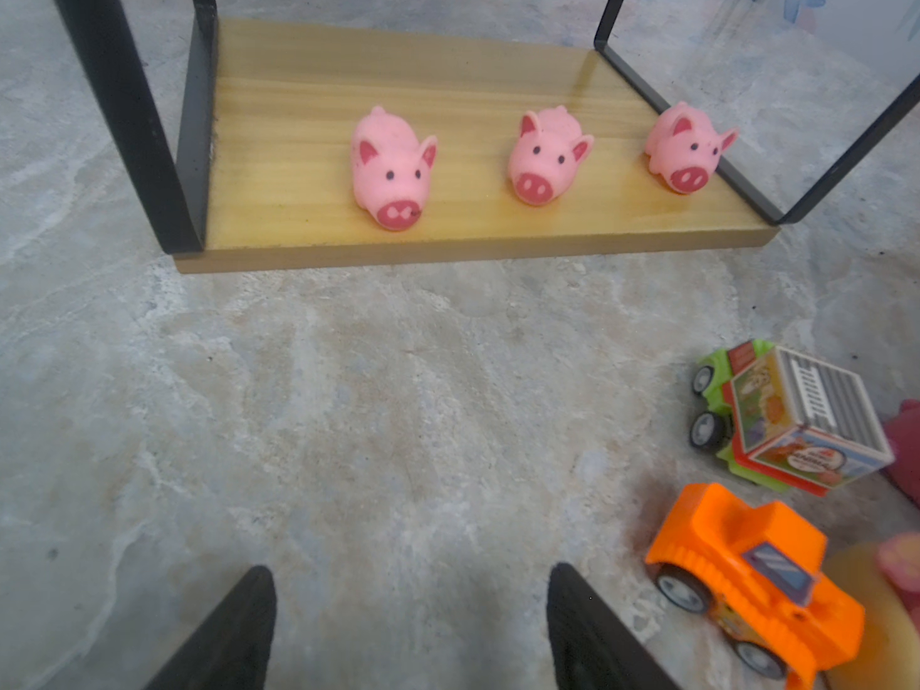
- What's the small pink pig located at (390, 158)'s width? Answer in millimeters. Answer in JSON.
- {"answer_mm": 31}
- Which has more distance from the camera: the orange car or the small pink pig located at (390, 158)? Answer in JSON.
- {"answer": "small pink pig"}
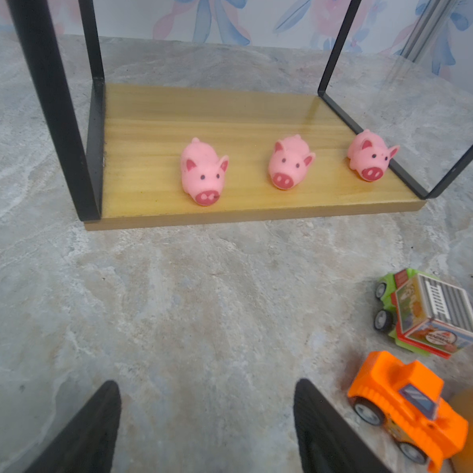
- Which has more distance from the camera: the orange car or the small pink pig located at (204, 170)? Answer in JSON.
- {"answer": "small pink pig"}
